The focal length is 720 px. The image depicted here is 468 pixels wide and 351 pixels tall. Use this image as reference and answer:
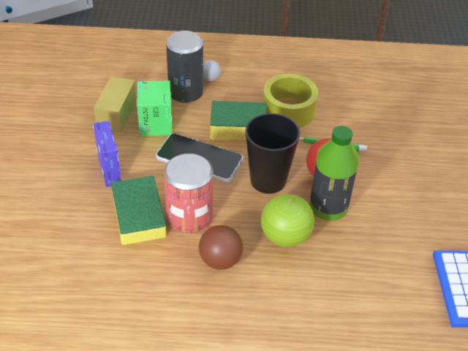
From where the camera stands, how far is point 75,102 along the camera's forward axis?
1.339 m

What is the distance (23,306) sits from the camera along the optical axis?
1031 millimetres

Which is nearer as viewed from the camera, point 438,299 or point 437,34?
point 438,299

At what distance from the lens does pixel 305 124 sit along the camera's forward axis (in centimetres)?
130.9

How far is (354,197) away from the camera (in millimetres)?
1193

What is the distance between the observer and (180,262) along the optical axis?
1.092 m

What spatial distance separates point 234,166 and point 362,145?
0.232m

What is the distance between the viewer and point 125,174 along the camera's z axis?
1.215 metres

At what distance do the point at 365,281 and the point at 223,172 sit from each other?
303mm

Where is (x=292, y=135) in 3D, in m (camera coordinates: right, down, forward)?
(0.094, -0.064, 1.162)

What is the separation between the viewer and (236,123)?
1.253 m

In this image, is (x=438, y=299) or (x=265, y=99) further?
(x=265, y=99)

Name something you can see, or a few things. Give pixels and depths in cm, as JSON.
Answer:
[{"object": "bottle", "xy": [334, 175], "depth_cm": 108.3}, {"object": "sponge", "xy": [232, 118], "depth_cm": 126.1}]

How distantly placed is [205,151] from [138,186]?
0.152 m

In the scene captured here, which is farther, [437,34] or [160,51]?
[437,34]

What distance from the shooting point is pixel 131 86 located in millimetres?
1298

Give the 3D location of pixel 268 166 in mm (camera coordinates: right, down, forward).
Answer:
(55, -14, 1135)

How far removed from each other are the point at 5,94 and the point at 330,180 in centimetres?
64.9
